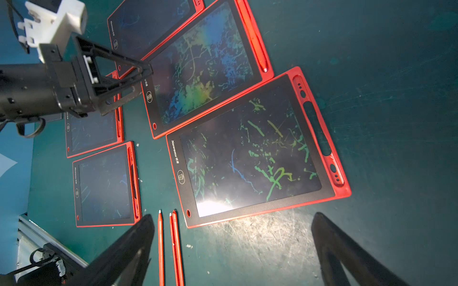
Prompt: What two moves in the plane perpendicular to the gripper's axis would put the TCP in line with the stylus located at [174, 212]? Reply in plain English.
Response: It's 9.1 centimetres to the left and 13.6 centimetres down in the gripper's frame.

